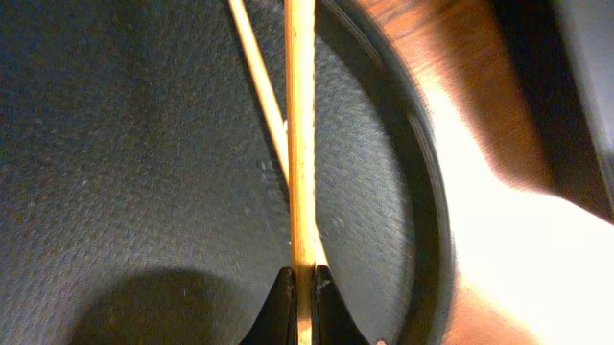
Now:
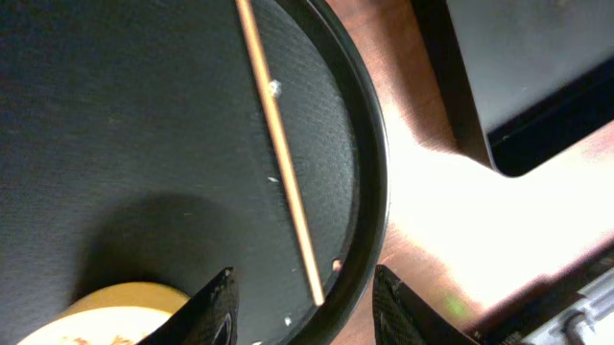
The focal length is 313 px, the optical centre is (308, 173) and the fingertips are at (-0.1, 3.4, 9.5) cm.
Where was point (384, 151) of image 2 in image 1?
[445, 211]
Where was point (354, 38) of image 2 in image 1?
[402, 48]
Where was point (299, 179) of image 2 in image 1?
[330, 243]
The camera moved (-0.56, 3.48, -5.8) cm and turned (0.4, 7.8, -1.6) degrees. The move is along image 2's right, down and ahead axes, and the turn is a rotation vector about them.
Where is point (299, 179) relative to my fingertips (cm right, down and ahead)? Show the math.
Same point in image 1: (330, 243)
Lens distortion: small
Without the rotation = (330, 243) rotated by (-0.4, -7.8, 1.6) degrees = (285, 245)
Disparity in y = 245 − 179 = 66 px
Pixels from centre = 245 − 173 = 72 px
Depth = (focal length × move down − pixels from centre × move ahead) ÷ disparity = (313 × 3.48 − 72 × (-5.8)) ÷ 66 = (1089.24 − (-417.6)) ÷ 66 = 1506.84 ÷ 66 = 22.8 cm
Right of the camera = (x − centre x) × depth ÷ focal length = (299 − 308) × 22.8 ÷ 313 = -0.7 cm
Down from the camera = (y − centre y) × depth ÷ focal length = (179 − 173) × 22.8 ÷ 313 = 0.4 cm
From the fingertips = (right, down, depth) − fingertips = (-0.7, 0.4, 22.8) − (-0.1, 3.4, 9.5) = (-0.6, -3.0, 13.3) cm
Between the fingers? no
